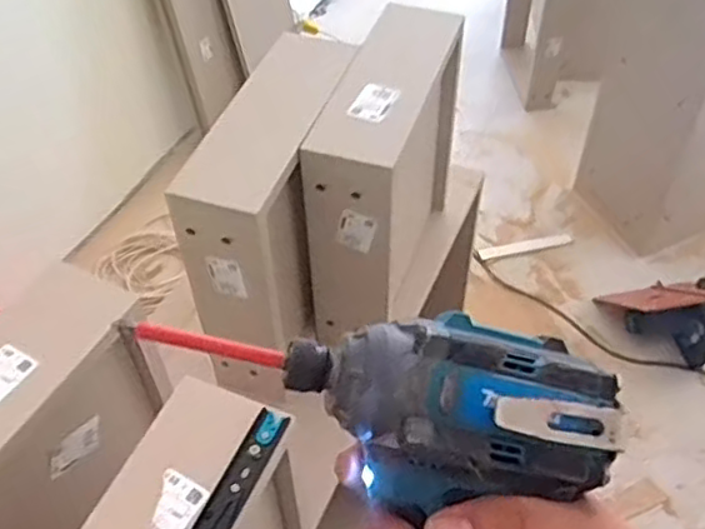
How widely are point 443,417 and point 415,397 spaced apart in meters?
0.01

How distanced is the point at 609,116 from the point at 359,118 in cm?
120.4

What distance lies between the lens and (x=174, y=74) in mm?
2213

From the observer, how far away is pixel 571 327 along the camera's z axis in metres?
1.88

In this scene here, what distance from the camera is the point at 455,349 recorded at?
282 millimetres

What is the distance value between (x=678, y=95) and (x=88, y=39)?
5.086ft

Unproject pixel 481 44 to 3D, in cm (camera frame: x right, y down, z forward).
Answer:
(46.6, -79.2, 278.3)

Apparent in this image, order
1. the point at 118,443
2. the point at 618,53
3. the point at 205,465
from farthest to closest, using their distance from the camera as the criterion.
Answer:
the point at 618,53, the point at 118,443, the point at 205,465

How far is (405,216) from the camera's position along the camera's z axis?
1.14m

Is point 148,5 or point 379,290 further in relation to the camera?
point 148,5

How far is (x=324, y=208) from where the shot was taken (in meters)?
0.87

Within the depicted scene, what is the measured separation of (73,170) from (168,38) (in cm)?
51.9

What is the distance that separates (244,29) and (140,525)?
200.3 cm

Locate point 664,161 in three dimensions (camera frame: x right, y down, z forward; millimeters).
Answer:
(725, -238, 1797)

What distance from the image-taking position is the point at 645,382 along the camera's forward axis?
5.691ft

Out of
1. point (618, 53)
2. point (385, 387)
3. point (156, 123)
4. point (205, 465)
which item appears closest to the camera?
point (385, 387)

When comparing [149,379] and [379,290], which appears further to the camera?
[379,290]

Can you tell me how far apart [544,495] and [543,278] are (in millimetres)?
1708

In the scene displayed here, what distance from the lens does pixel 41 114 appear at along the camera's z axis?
2338 mm

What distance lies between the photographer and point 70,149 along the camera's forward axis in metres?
2.33

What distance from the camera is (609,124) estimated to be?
1864 millimetres

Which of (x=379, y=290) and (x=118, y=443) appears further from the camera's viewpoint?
(x=379, y=290)

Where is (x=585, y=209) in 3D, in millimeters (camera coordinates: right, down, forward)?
(623, -147, 2065)
